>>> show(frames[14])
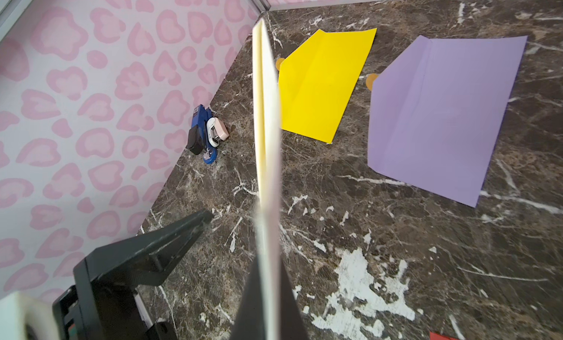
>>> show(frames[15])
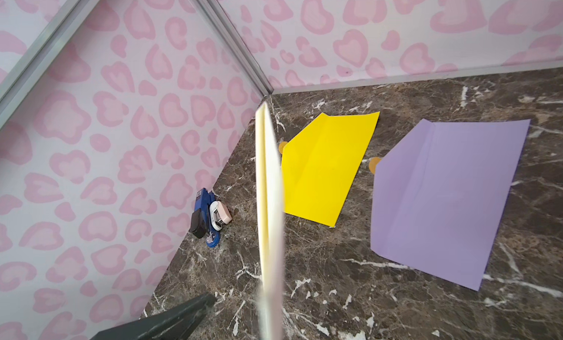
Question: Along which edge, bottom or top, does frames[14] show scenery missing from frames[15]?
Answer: bottom

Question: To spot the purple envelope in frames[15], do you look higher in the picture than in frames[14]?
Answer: no

